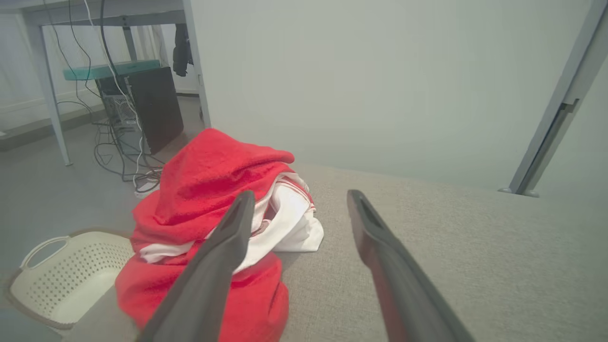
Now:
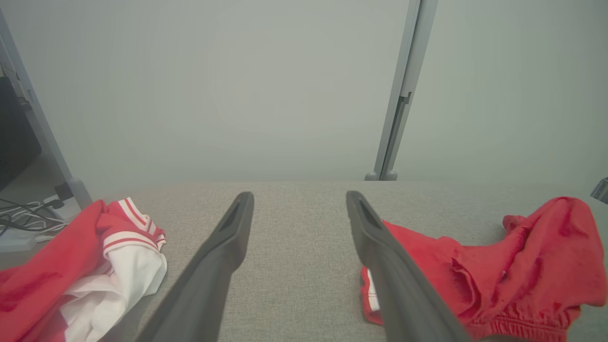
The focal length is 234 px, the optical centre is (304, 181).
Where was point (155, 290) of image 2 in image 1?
[315, 248]
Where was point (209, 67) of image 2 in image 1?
[349, 61]
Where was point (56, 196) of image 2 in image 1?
hidden
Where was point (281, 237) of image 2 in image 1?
[431, 229]
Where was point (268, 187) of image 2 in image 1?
[403, 181]
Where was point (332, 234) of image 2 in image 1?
[491, 239]
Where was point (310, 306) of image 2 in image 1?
[479, 305]
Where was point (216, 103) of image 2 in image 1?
[348, 96]
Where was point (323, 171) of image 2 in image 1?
[445, 177]
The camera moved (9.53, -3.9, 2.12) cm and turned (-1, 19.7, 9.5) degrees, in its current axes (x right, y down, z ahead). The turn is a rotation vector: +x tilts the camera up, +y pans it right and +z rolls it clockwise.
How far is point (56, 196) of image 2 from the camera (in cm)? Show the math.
In image 1: hidden, so can't triangulate
Depth by eye: about 92.7 cm
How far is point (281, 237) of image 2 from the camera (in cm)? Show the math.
In image 1: (431, 229)
Lens distortion: small
With the camera's turn undone = (431, 229) rotated by (1, -19.7, -9.5) degrees = (345, 207)
Shift in x = 345 - 281 = 64 px
Pixels from centre = 345 - 304 = 41 px
Depth = (focal length * move right - pixels from centre * move ahead) / shift = (234 * 9.53 - 41 * 2.12) / 64 = (2230.02 - 86.92) / 64 = 2143.1 / 64 = 33.5 cm
